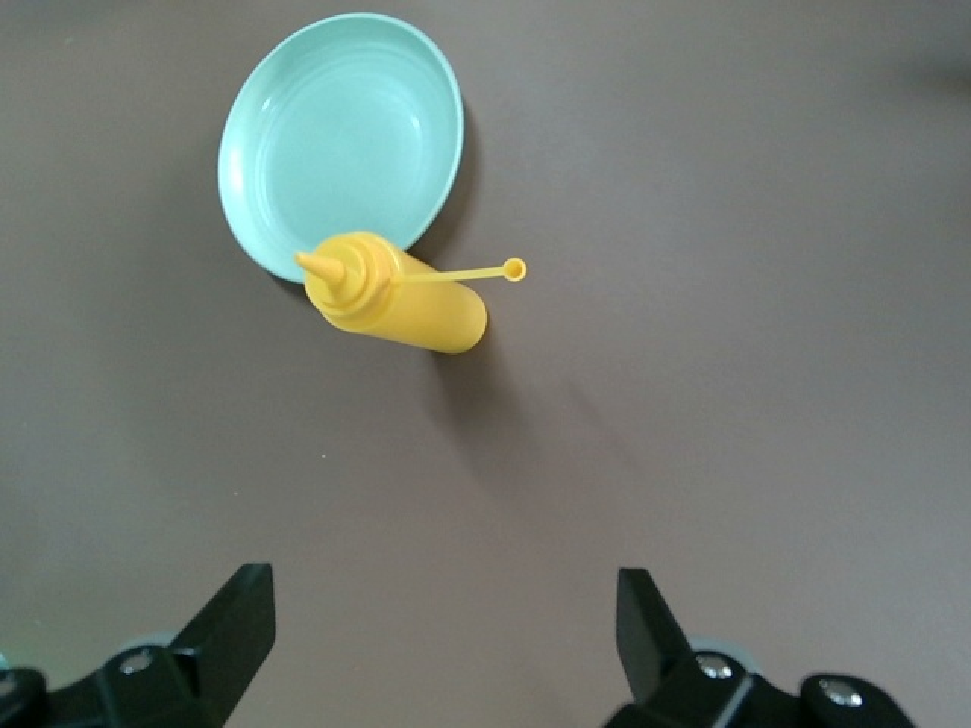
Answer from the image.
To center the mint green plate near 345,125 on the tool axis, the gripper moves 9.5 centimeters to the left and 20.8 centimeters up.
Aligning the fingers with the yellow squeeze bottle near 366,284, as seen in the wrist camera, takes a vertical move of 8.4 centimeters up.
The camera is separated from the mint green plate near 345,125 by 44.1 centimeters.
To reach the yellow squeeze bottle near 366,284, the hand has to go left.
